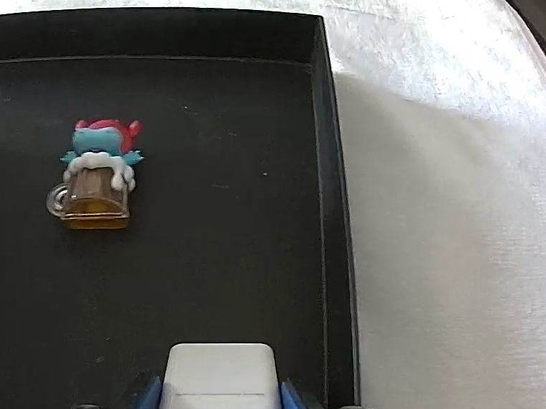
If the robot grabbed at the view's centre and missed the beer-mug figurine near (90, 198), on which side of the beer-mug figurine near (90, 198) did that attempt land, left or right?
Right
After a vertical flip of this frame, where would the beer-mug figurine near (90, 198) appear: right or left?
Left
